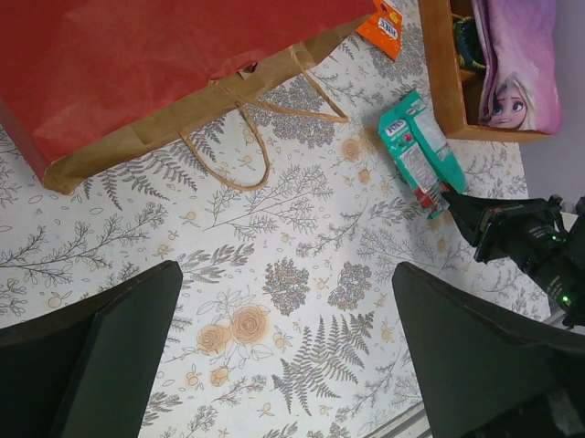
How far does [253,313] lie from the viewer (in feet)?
1.234

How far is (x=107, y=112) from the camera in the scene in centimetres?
21.4

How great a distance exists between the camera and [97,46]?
0.687ft

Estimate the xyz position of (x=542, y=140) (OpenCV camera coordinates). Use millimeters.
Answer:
(477, -162, 675)

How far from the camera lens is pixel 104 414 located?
0.091m

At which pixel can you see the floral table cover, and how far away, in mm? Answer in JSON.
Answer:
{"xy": [303, 302], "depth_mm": 407}

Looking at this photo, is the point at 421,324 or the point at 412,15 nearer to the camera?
the point at 421,324

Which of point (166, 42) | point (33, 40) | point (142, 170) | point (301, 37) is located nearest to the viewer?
point (33, 40)

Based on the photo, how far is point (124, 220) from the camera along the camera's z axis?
1.056ft

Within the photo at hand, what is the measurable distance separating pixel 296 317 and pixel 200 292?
114 millimetres

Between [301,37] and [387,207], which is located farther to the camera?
[387,207]

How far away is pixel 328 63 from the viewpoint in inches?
17.95

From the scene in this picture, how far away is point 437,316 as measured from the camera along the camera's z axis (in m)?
0.107

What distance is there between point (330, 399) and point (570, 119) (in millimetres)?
650

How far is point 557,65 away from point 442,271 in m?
0.462

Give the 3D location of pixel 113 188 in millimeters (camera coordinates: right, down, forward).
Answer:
(-164, -32, 319)

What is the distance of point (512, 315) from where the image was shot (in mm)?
90

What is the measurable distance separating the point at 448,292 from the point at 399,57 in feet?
1.673

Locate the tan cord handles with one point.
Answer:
(249, 187)
